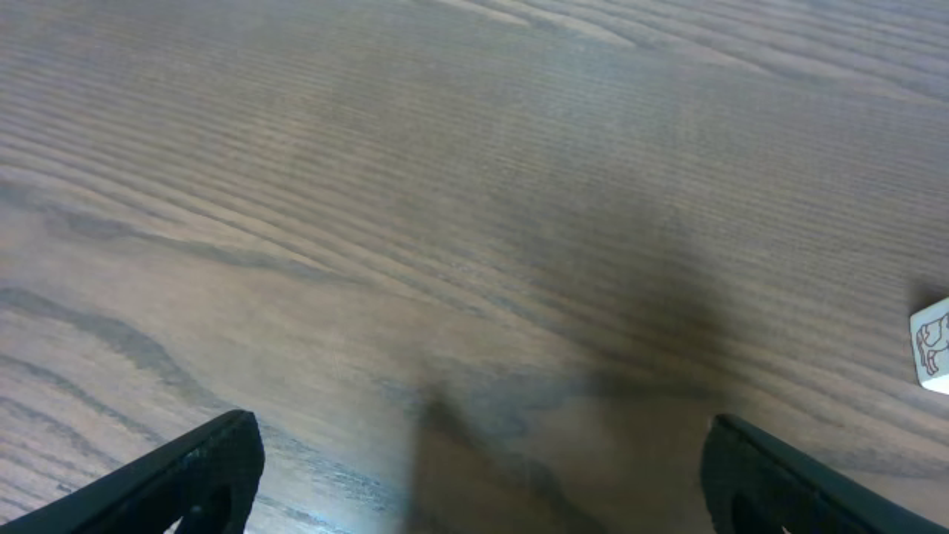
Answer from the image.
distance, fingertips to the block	19 centimeters
